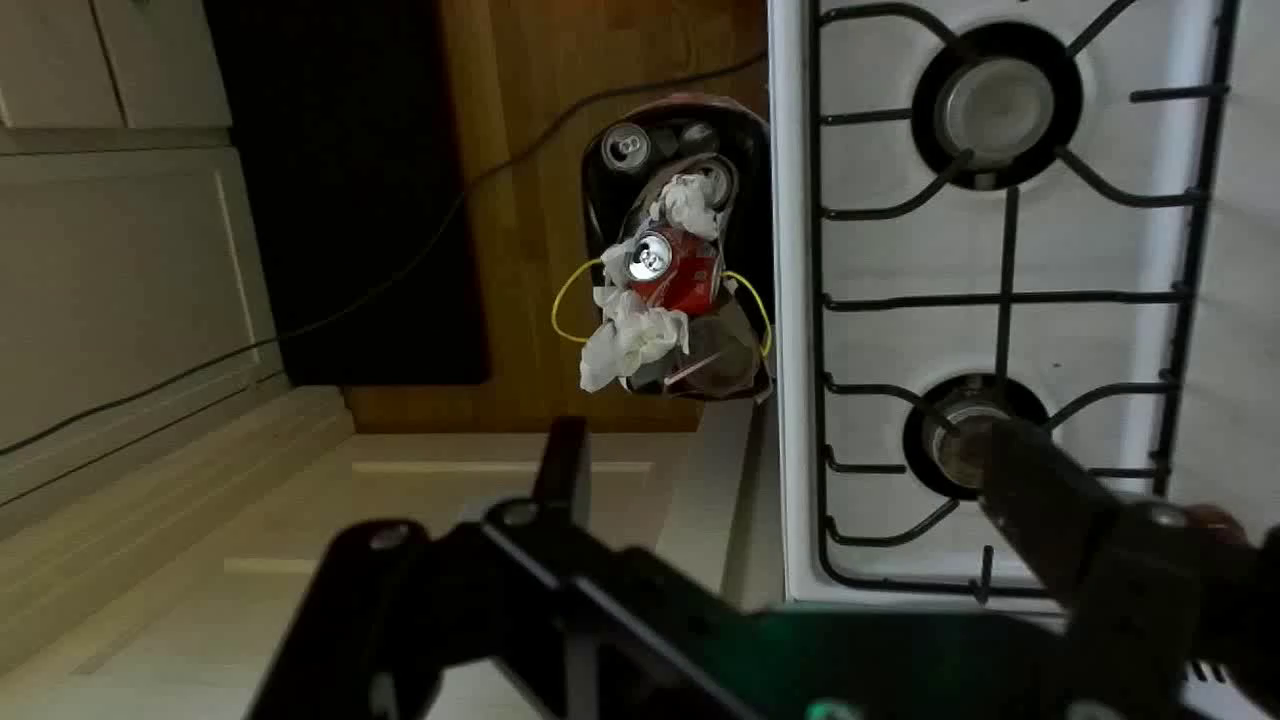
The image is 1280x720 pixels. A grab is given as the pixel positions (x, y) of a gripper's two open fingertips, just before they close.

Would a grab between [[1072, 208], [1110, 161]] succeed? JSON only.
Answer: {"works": true}

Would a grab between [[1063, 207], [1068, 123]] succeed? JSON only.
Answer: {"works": true}

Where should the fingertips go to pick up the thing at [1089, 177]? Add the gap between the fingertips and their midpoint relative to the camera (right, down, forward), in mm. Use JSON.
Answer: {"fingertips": [[1070, 204], [1103, 160]], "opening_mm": 30, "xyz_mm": [267, -109, 443]}

